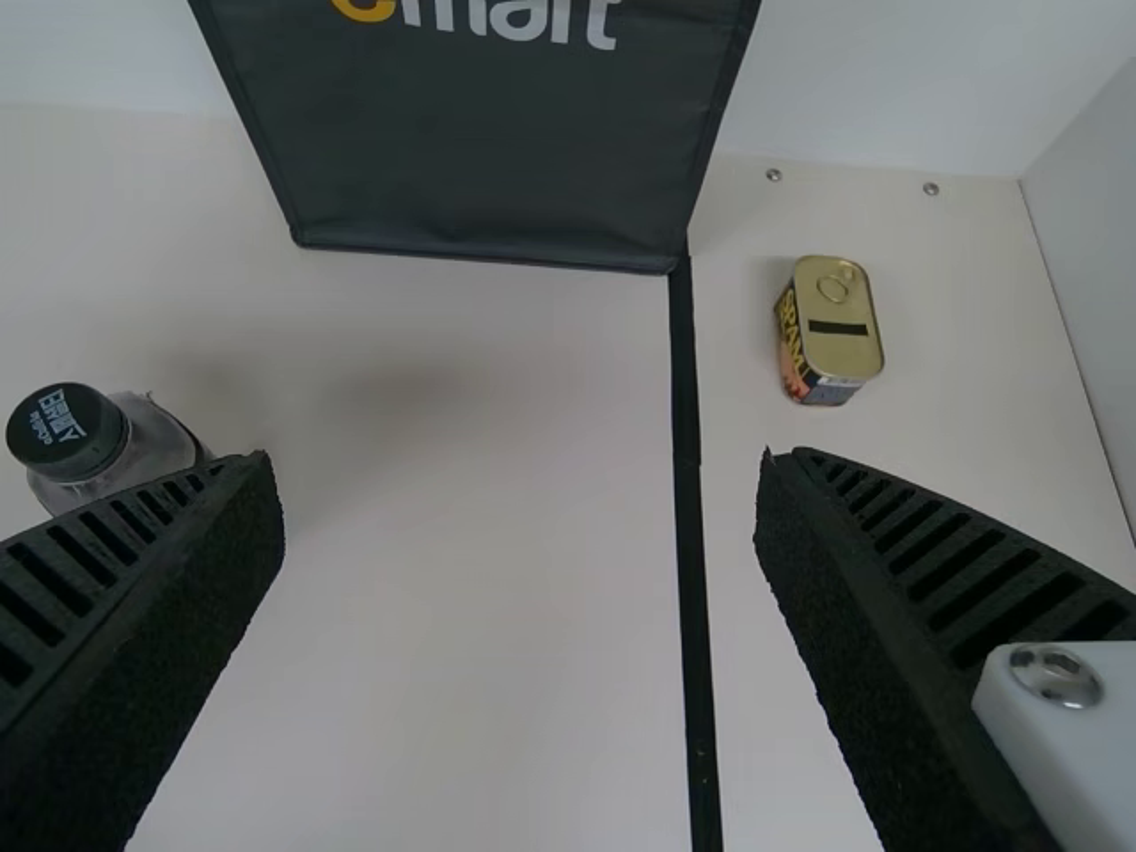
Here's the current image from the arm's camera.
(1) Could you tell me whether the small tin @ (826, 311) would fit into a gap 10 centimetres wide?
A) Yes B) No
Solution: A) Yes
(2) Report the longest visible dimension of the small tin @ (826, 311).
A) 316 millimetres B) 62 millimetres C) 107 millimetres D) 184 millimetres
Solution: C) 107 millimetres
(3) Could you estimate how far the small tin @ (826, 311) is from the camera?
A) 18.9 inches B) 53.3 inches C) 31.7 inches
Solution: A) 18.9 inches
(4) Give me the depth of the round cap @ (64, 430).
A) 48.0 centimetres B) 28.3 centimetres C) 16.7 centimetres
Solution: B) 28.3 centimetres
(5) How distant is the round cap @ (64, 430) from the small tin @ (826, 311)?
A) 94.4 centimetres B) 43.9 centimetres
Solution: B) 43.9 centimetres
